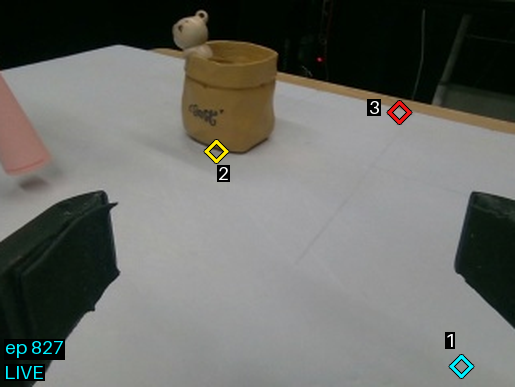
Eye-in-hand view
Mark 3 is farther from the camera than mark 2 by 0.09 metres.
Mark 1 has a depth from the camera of 0.15 metres.
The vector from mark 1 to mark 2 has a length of 0.23 metres.
